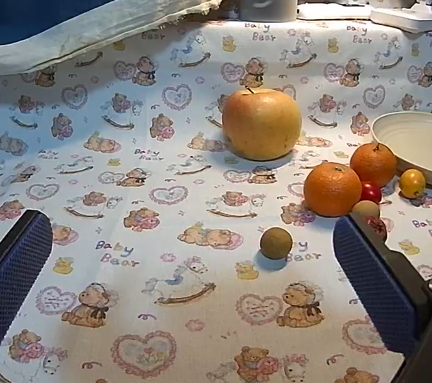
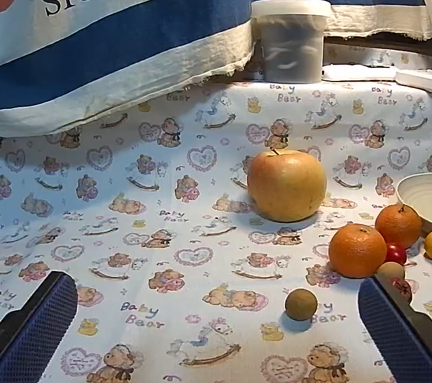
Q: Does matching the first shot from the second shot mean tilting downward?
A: Yes.
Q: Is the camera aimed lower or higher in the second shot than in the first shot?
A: Higher.
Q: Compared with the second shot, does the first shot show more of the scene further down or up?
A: Down.
